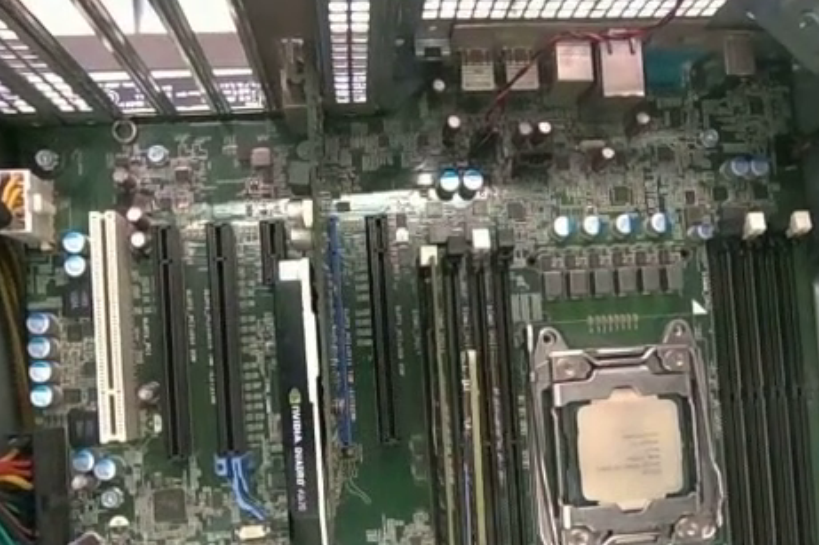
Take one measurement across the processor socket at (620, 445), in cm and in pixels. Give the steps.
Real size ≈ 7.4 cm
Edge pixels: (534, 455), (708, 436)
Size in the image = sqrt((708 - 534)^2 + (455 - 436)^2) = 175 px
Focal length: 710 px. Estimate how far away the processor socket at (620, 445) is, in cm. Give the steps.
Depth = focal length * real size / size in the image = 710 * 7.4 / 175 = 30.0 cm
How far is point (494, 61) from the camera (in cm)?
28.0
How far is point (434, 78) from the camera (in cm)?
28.5
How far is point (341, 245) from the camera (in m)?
0.283
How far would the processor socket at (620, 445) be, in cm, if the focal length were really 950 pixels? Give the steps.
Depth = focal length * real size / size in the image = 950 * 7.4 / 175 = 40.2 cm
